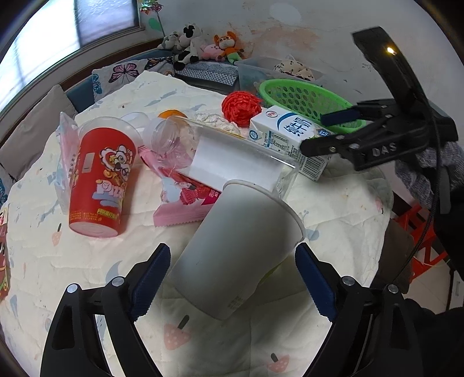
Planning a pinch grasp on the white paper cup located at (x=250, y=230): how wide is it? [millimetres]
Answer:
50
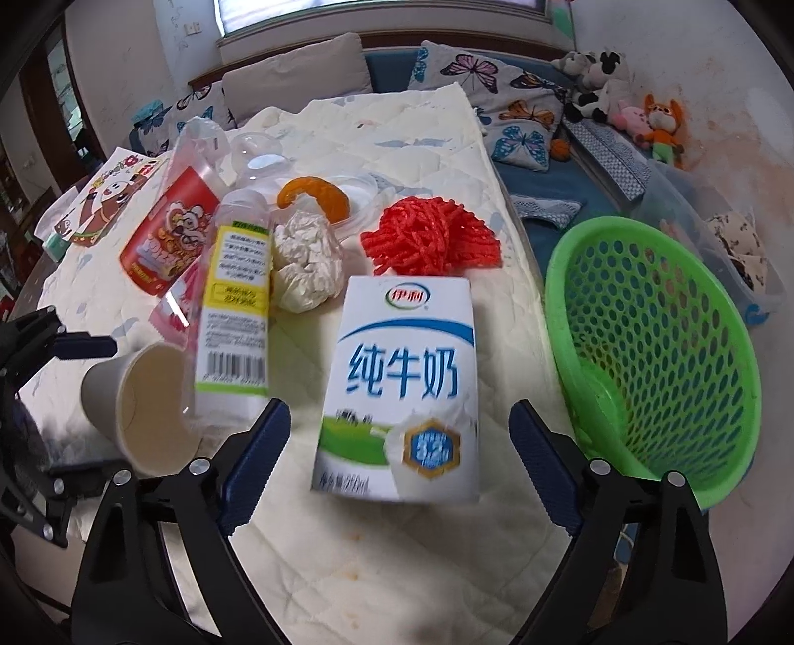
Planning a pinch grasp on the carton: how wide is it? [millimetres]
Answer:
61
